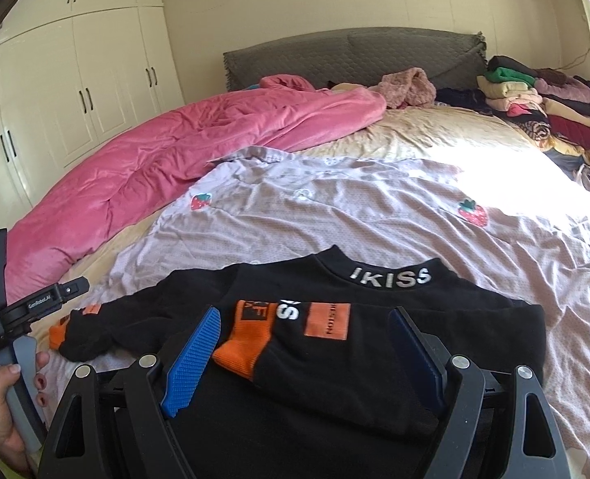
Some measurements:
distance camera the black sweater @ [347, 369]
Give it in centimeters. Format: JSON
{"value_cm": 19.9}

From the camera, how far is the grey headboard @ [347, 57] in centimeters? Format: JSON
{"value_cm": 150.1}

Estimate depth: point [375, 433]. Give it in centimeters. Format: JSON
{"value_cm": 15.0}

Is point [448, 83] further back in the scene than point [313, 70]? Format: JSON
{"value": false}

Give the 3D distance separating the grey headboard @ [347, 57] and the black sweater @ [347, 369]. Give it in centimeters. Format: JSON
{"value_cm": 200.2}

